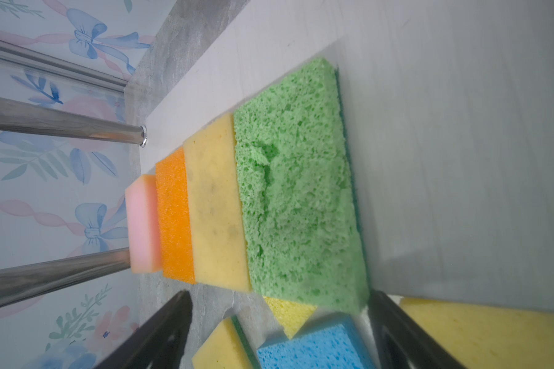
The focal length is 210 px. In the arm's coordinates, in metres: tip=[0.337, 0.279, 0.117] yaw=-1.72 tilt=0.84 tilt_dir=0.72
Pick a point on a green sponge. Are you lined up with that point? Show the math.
Green sponge: at (306, 264)
Spot straight below the gripper: (310, 286)
Gap right in the image ≈ -0.002 m
Gap up in the image ≈ 0.011 m
Image right, in the arm's axes = (cos(yaw), sin(yaw)) = (cos(-1.72), sin(-1.72)) = (-0.149, -0.989)
Image up, in the arm's axes = (-sin(yaw), cos(yaw)) = (0.989, -0.149)
Move = gap right · image right + gap up · image up = -0.002 · (-0.149, -0.989) + 0.011 · (0.989, -0.149) = (0.011, 0.000) m
Target = tip + move = (0.337, 0.279) + (0.011, 0.000) = (0.348, 0.279) m
Length of the move = √(0.011² + 0.000²) = 0.011 m
Lined up (within 0.02 m)? 0.011 < 0.02, so yes
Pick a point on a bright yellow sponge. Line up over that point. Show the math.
Bright yellow sponge: at (292, 314)
Spot straight below the gripper: (310, 286)
Gap right in the image ≈ -0.063 m
Gap up in the image ≈ -0.062 m
Image right, in the arm's axes = (cos(yaw), sin(yaw)) = (cos(-1.72), sin(-1.72)) = (-0.149, -0.989)
Image up, in the arm's axes = (-sin(yaw), cos(yaw)) = (0.989, -0.149)
Move = gap right · image right + gap up · image up = -0.063 · (-0.149, -0.989) + (-0.062) · (0.989, -0.149) = (-0.052, 0.072) m
Target = tip + move = (0.337, 0.279) + (-0.052, 0.072) = (0.285, 0.351) m
Length of the move = √((-0.052)² + 0.072²) = 0.089 m
Lined up to begin with (within 0.02 m)? 0.089 ≥ 0.02, so no
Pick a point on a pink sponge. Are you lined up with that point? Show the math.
Pink sponge: at (142, 228)
Spot straight below the gripper: (310, 286)
Gap right in the image ≈ -0.212 m
Gap up in the image ≈ 0.010 m
Image right, in the arm's axes = (cos(yaw), sin(yaw)) = (cos(-1.72), sin(-1.72)) = (-0.149, -0.989)
Image up, in the arm's axes = (-sin(yaw), cos(yaw)) = (0.989, -0.149)
Move = gap right · image right + gap up · image up = -0.212 · (-0.149, -0.989) + 0.010 · (0.989, -0.149) = (0.041, 0.208) m
Target = tip + move = (0.337, 0.279) + (0.041, 0.208) = (0.378, 0.487) m
Length of the move = √(0.041² + 0.208²) = 0.212 m
Lined up (within 0.02 m)? 0.212 ≥ 0.02, so no
